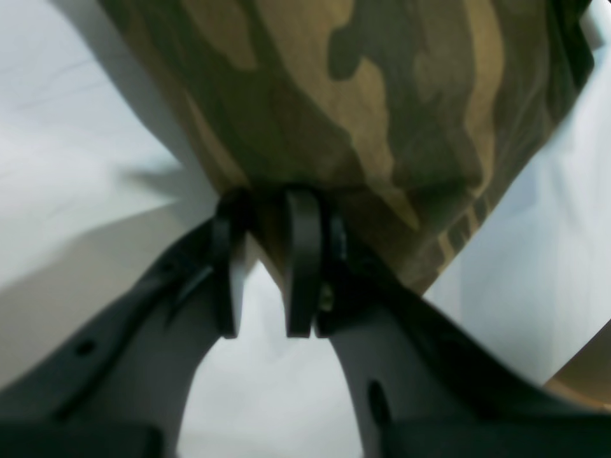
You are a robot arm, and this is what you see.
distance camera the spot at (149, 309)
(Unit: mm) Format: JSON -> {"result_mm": 66}
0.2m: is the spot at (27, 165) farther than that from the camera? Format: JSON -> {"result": false}
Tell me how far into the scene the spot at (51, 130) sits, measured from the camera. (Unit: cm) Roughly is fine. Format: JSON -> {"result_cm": 9}
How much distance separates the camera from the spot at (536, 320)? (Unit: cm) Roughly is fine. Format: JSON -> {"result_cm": 23}
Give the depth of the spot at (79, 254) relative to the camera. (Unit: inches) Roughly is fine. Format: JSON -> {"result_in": 4}
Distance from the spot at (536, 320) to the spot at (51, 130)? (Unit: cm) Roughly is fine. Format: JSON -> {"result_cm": 27}
